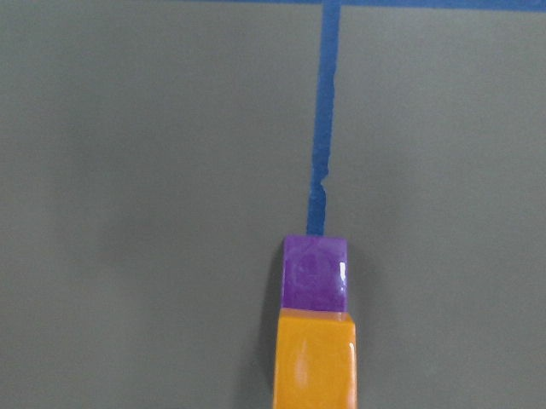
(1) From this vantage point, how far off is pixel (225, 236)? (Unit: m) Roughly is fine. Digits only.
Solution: 0.22
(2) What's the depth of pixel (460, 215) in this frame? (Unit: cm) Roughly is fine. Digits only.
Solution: 21
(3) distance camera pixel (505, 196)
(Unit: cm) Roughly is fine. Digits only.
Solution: 21
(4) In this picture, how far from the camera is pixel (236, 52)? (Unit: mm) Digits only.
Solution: 221
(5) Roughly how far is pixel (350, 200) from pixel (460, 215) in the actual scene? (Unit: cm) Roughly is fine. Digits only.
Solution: 6
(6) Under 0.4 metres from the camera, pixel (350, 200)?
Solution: Yep.
